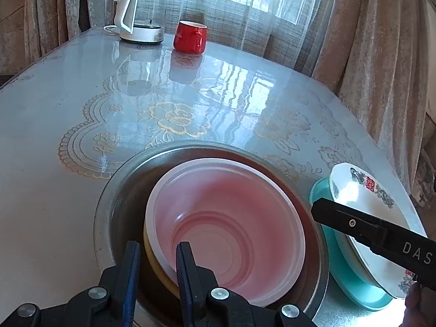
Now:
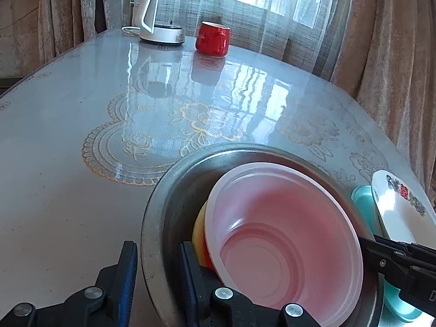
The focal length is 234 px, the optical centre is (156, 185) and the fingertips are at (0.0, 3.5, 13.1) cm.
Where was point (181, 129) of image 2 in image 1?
[148, 127]
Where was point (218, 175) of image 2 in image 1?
[165, 170]
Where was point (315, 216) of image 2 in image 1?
[259, 204]
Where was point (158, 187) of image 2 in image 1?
[111, 182]
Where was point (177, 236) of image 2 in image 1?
[129, 223]
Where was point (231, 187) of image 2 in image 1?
[178, 180]
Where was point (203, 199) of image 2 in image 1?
[149, 192]
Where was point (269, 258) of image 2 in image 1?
[221, 242]
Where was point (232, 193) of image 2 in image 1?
[179, 186]
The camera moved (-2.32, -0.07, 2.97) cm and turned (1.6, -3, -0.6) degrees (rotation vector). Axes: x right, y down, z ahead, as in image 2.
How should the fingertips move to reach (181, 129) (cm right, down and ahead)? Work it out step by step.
Same point in image 1: (148, 127)
Lens distortion: too large to triangulate
Estimated depth: about 27.1 cm
Right of the camera: about 3.0 cm
Down from the camera: about -6.8 cm
Offset = (right, down, depth) - fingertips = (3.0, -6.8, 27.1) - (0.0, 3.5, 13.1) = (3.0, -10.3, 14.0) cm
Would the fingertips close on that exact spot? no
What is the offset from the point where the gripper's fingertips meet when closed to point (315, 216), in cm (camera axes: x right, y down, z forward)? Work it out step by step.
Same point in image 1: (259, 204)
Lens distortion: too large to triangulate
Estimated depth: about 14.3 cm
Right of the camera: about 11.8 cm
Down from the camera: about 2.2 cm
Offset = (right, down, depth) - fingertips = (11.8, 2.2, 14.3) - (0.0, 3.5, 13.1) = (11.8, -1.3, 1.2) cm
Would the fingertips close on that exact spot? no
